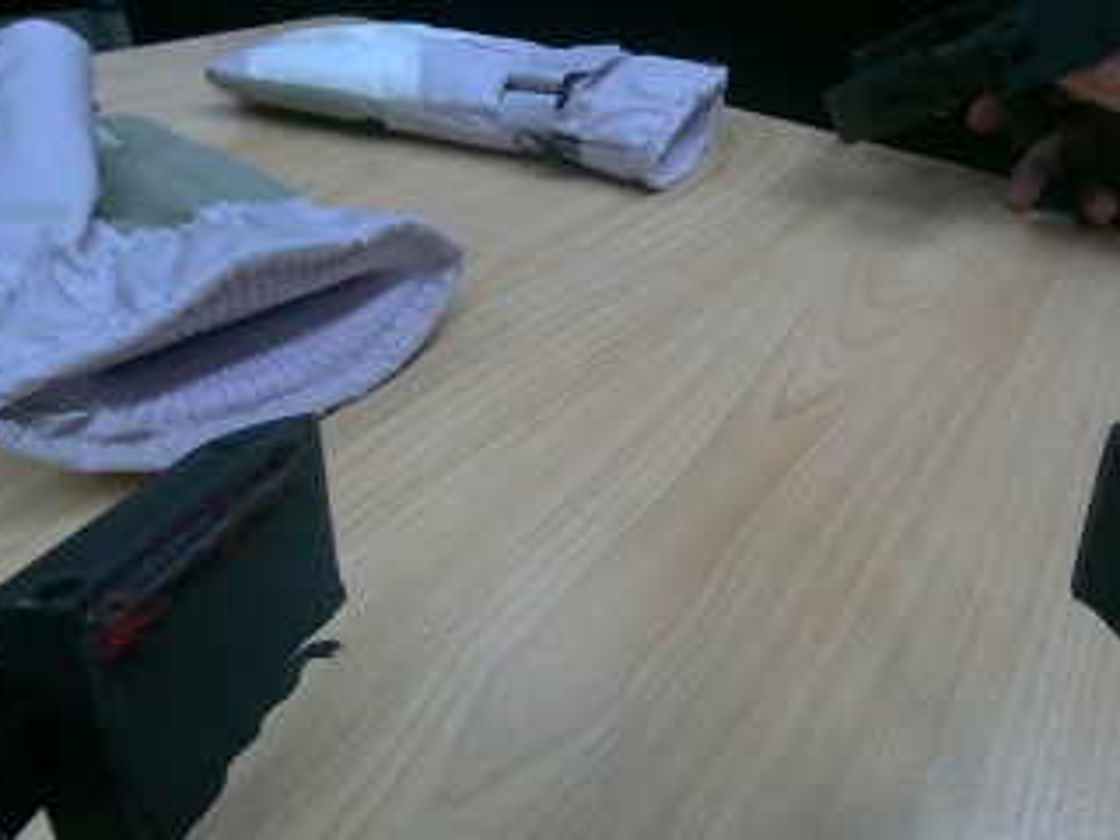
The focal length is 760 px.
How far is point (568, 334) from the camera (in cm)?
23.3
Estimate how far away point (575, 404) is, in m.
0.20
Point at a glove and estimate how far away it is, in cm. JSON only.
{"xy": [610, 110], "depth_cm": 31.5}
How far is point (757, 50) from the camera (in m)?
0.48
